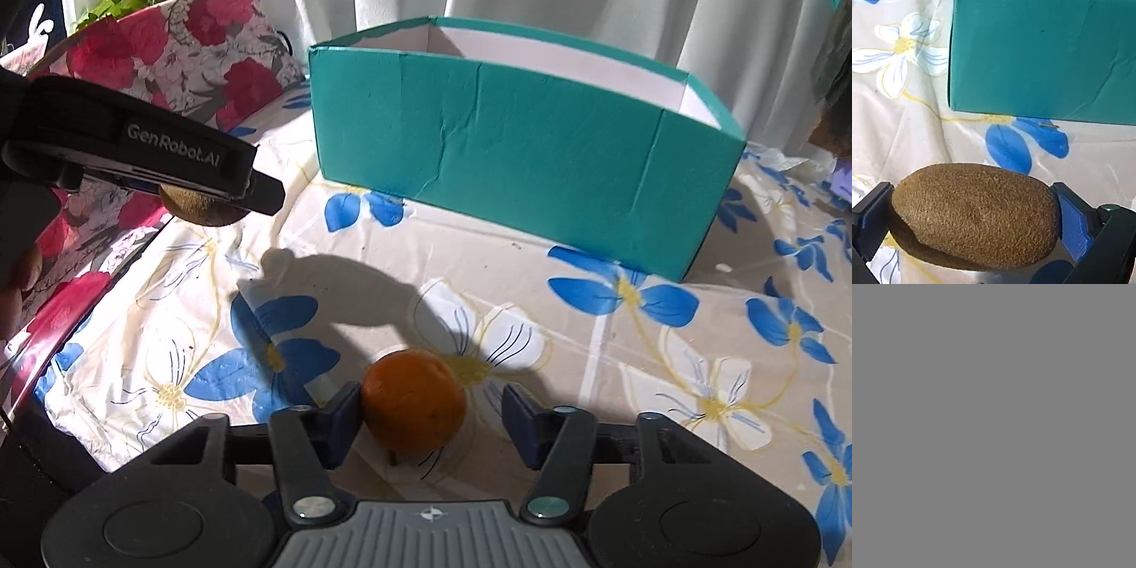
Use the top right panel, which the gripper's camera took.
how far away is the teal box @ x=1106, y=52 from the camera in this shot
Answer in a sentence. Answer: The teal box @ x=1106, y=52 lies at roughly 22.2 cm from the camera.
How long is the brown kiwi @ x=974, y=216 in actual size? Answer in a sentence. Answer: The longest visible dimension of the brown kiwi @ x=974, y=216 is 6.0 cm.
